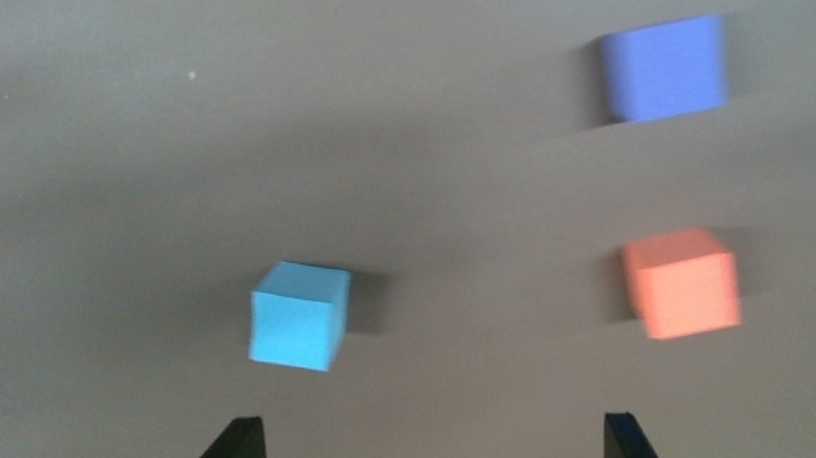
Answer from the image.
So in this frame, is the orange block located at x=681, y=284 off to the left or the right of the gripper?
Answer:
Right.
Is the purple block located at x=666, y=66 to the right of the blue block located at x=300, y=315 or to the left of it, in the image?
Answer:
Right.
If the camera-carrying gripper advances 6 inches, do the fingertips travel past the point even with the purple block located at x=666, y=66?
Answer:
Nope.
To be placed on the blue block located at x=300, y=315, does the purple block located at x=666, y=66 have to go down or up in the frame?
Answer:
Down.
fingertips past the orange block located at x=681, y=284 after moving the gripper 5 inches forward?
Answer:
Nope.
